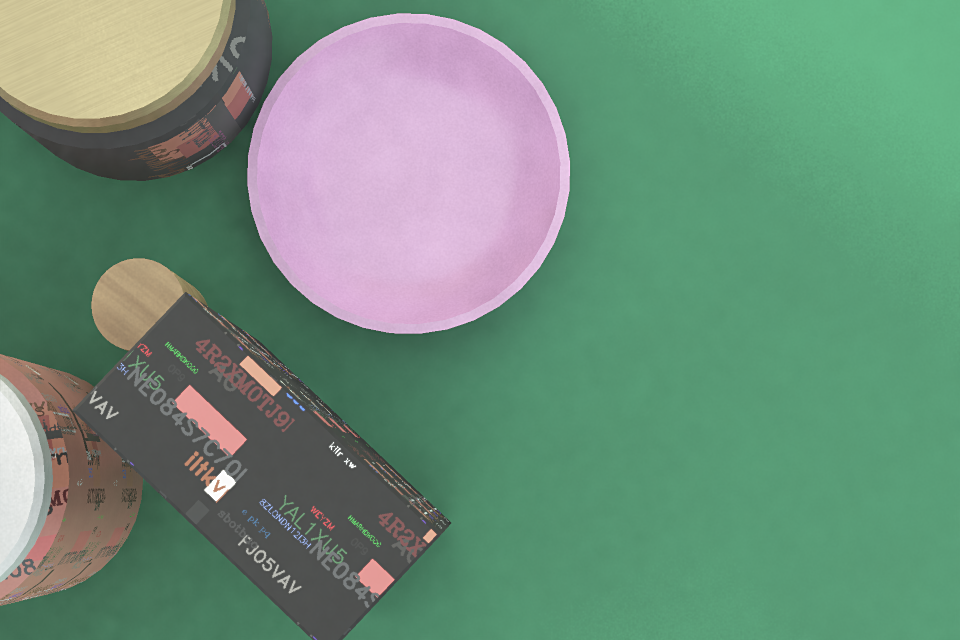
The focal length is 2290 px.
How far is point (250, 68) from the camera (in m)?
0.682
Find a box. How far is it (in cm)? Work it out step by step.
Pixel: (262, 468)
Edge pixels: (134, 346), (389, 588)
Size in the image = √((389 - 134)² + (588 - 346)²) = 352 px
Real size ≈ 8.3 cm
Distance = focal length · real size / size in the image = 2290 · 8.3 / 352 = 54.0 cm
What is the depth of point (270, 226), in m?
0.708
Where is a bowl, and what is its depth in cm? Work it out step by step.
Pixel: (408, 173)
Edge pixels: (248, 174), (569, 174)
Size in the image = 569 - 248 = 321 px
Real size ≈ 9.9 cm
Distance = focal length · real size / size in the image = 2290 · 9.9 / 321 = 70.6 cm
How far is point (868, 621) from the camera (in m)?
0.716
